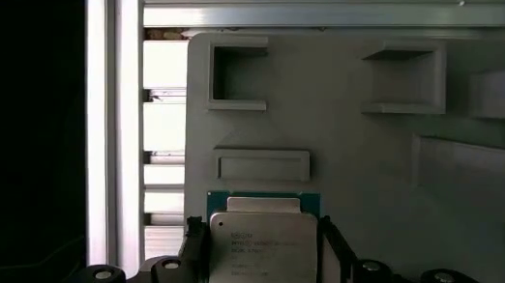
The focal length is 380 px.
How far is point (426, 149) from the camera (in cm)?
22.5
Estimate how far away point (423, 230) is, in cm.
23.8
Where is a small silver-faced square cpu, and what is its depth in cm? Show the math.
Pixel: (263, 239)
Edges: (211, 252), (317, 254)
Apparent size = √((317 − 211)² + (254 − 252)²) = 106 px
True size ≈ 3.9 cm
Depth = focal length × true size / apparent size = 380 × 3.9 / 106 = 14.0 cm
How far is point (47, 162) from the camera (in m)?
1.076
